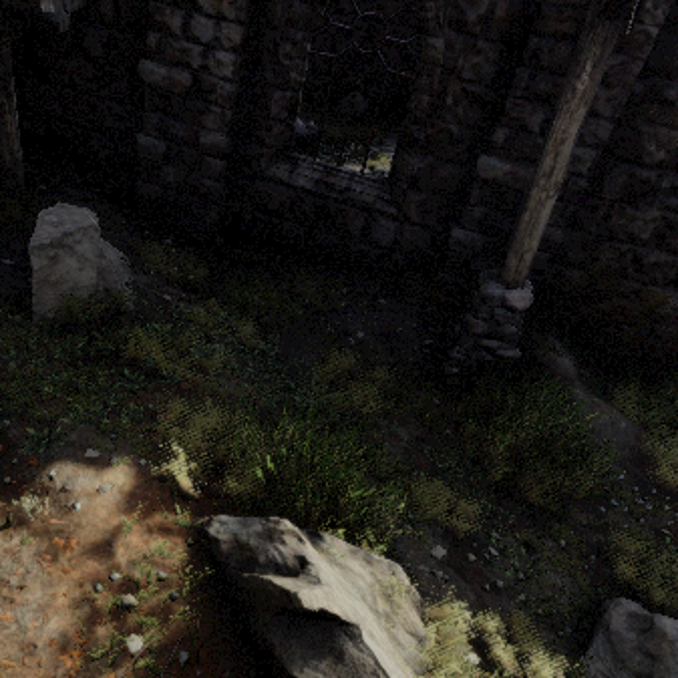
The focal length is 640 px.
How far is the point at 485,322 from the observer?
807 cm

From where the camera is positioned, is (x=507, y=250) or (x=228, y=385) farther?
(x=507, y=250)

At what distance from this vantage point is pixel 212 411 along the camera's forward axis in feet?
18.9

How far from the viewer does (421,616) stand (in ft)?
15.2

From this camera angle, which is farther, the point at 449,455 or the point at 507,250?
the point at 507,250

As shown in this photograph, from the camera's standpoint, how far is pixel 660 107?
8813 millimetres

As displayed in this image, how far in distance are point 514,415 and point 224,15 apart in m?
6.09

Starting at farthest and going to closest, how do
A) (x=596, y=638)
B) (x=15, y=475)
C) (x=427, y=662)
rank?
1. (x=596, y=638)
2. (x=15, y=475)
3. (x=427, y=662)

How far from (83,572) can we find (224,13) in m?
7.24

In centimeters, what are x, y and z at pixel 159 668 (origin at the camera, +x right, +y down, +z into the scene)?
(-112, 207, 368)

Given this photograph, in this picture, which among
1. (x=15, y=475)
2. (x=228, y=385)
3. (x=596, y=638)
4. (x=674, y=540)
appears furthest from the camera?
(x=674, y=540)

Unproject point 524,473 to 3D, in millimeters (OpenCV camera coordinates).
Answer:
(1892, 1468, 6999)

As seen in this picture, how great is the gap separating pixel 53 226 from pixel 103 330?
132 cm

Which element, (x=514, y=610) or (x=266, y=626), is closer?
(x=266, y=626)

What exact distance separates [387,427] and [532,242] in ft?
8.45

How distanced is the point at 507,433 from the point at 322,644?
4193 millimetres

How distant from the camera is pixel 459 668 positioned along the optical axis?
164 inches

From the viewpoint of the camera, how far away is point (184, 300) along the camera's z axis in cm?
769

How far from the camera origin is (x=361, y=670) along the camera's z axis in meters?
3.60

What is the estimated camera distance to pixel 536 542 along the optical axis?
6.48 meters

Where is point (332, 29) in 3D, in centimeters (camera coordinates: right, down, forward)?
(-34, -791, 1817)

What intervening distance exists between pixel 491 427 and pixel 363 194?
4.10 metres

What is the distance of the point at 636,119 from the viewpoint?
8.90 metres
